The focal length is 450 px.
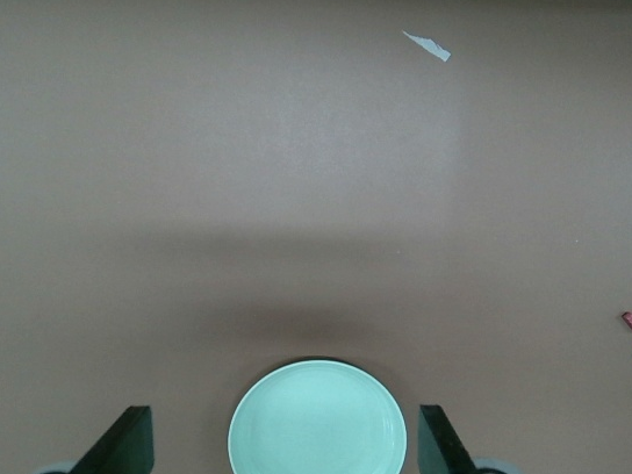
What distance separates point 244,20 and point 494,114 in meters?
0.28

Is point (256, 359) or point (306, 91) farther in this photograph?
point (256, 359)

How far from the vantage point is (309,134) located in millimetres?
476

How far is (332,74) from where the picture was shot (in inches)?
18.48

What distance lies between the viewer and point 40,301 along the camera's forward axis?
19.23 inches

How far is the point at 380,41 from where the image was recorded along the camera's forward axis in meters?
0.47

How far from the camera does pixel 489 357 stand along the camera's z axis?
51.4 centimetres

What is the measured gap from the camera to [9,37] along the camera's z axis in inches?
17.86

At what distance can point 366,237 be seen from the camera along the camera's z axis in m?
0.49

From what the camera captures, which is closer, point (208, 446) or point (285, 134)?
point (285, 134)

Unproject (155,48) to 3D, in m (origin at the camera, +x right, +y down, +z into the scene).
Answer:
(-0.164, -0.193, 0.460)

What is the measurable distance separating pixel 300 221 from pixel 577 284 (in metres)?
0.32

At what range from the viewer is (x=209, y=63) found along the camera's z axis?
0.46m

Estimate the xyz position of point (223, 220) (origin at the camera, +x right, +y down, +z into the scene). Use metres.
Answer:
(-0.099, -0.018, 0.484)

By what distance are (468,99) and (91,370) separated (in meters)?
0.51

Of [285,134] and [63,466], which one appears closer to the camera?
[285,134]

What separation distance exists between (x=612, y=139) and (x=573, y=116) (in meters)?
0.05

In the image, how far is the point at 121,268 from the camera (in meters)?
0.49

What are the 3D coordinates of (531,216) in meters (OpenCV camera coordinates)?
(0.237, -0.022, 0.495)

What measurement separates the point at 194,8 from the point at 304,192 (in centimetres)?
21.6

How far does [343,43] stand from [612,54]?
0.29 m
